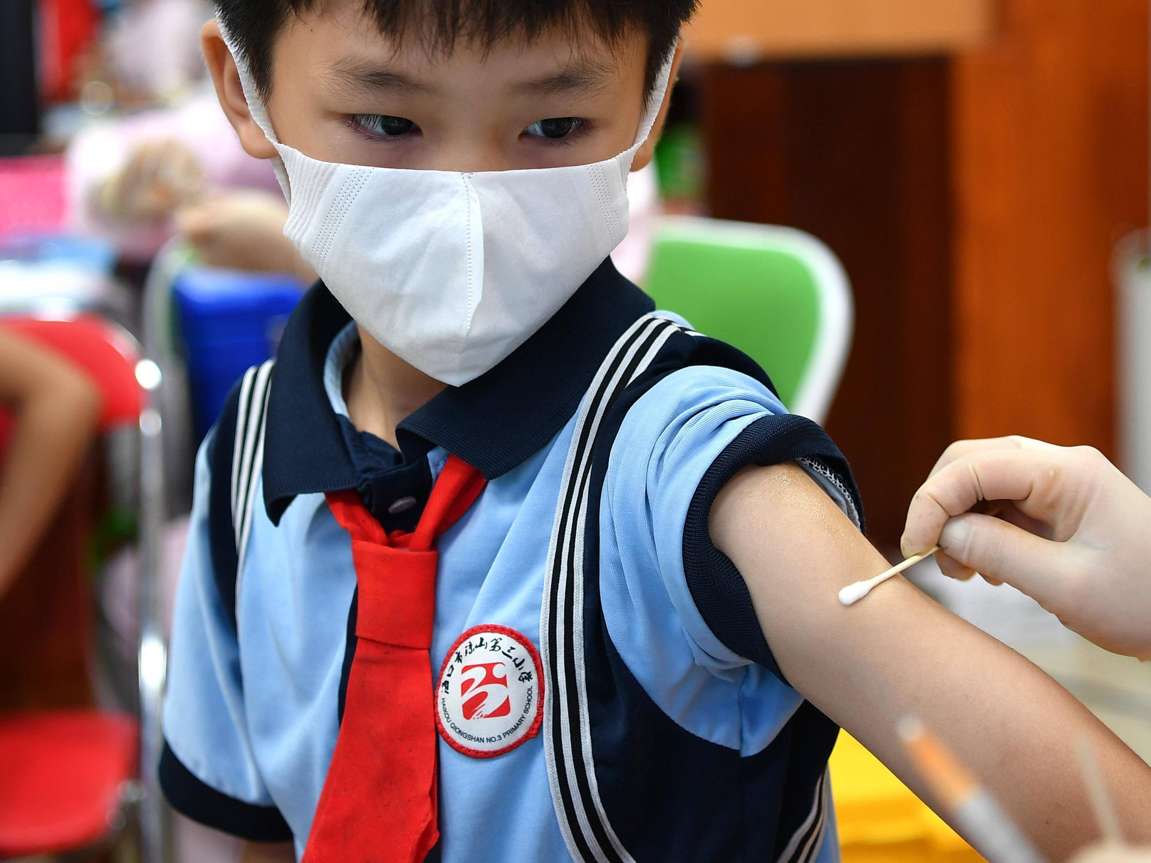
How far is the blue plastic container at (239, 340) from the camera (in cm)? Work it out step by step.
Edges: (274, 275), (195, 441)
Physical span ≈ 20.2 cm
Span in the image = sqrt((274 - 195)^2 + (441 - 275)^2) = 184 px
Focal length ≈ 1550 px
Distance from the camera = focal length * physical span / span in the image = 1550 * 20.2 / 184 = 170.2 cm
